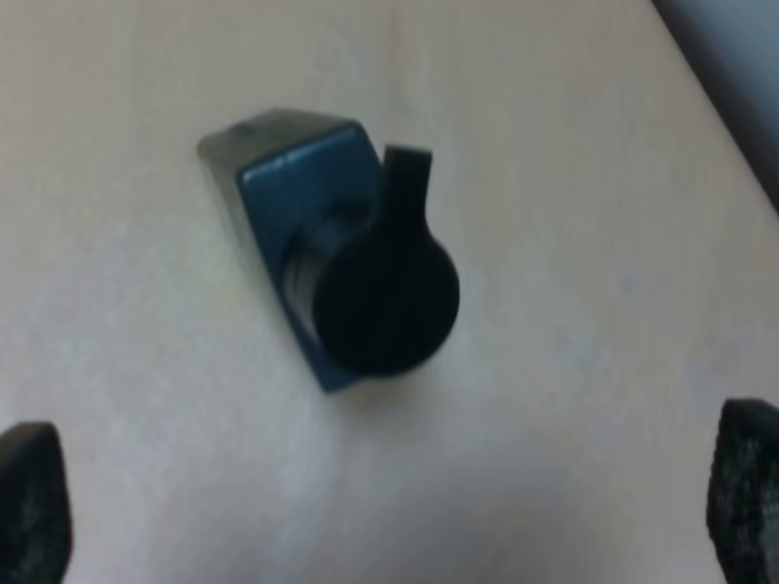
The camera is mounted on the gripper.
1. Report the distance the bottle near 297,180 lies ahead of the fingertips along the gripper's heading. [centimetres] A rough figure will do.
Counting only the direction the gripper points, the bottle near 297,180 is ahead of the jaw tips by 9 centimeters.
2. How far should the hand move laterally to line up with the bottle near 297,180 in centimetres? A rough figure will do.
Compared with the fingertips, the bottle near 297,180 sits off to the side by 2 centimeters to the left.
3. Figure out if the end effector must move up or down in its own image frame to point at the bottle near 297,180.
For the fingers to point right at the bottle near 297,180, the wrist-cam view says move up.
